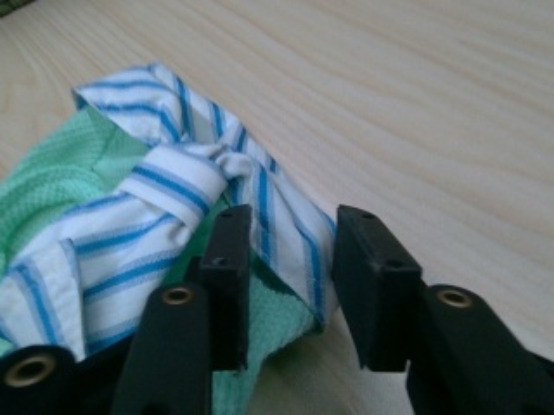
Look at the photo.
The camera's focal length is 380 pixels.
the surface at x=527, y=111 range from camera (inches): 6.4
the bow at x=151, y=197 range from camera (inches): 3.6
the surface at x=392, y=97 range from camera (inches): 6.7
